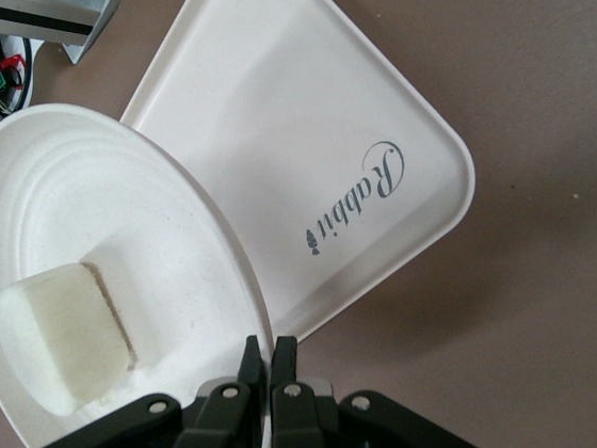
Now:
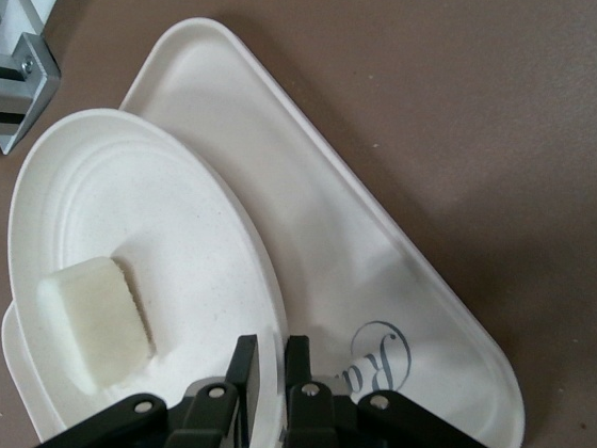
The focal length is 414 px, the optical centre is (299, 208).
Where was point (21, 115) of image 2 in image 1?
[90, 27]
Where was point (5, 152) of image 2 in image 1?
[75, 61]
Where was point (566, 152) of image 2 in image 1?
[503, 3]
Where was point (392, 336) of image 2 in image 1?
[391, 150]
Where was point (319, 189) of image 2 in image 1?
[338, 52]
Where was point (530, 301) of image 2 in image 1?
[481, 109]
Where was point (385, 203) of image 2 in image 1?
[385, 57]
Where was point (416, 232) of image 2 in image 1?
[407, 74]
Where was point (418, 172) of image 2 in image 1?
[408, 31]
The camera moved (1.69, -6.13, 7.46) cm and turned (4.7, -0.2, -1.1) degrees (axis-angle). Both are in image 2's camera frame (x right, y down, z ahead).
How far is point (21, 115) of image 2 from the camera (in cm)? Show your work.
In image 1: (90, 27)
Lens distortion: small
With the camera's turn undone = (90, 27) rotated by (-4.7, 0.2, 1.1) degrees = (101, 63)
Parallax in x = 101 - 21 = 80 px
Pixels from centre = 101 - 299 = -198 px
Depth = (focal length × move right - pixels from centre × move ahead) / parallax = (414 × 1.69 - (-198) × 7.46) / 80 = (699.66 - (-1477.08)) / 80 = 2176.74 / 80 = 27.2 cm
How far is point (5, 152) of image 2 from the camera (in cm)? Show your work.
In image 1: (75, 61)
Lens distortion: small
With the camera's turn undone = (75, 61) rotated by (-4.7, 0.2, 1.1) degrees = (85, 94)
Parallax in x = 85 - 5 = 80 px
Pixels from centre = 85 - 299 = -214 px
Depth = (focal length × move right - pixels from centre × move ahead) / parallax = (414 × 1.69 - (-214) × 7.46) / 80 = (699.66 - (-1596.44)) / 80 = 2296.1 / 80 = 28.7 cm
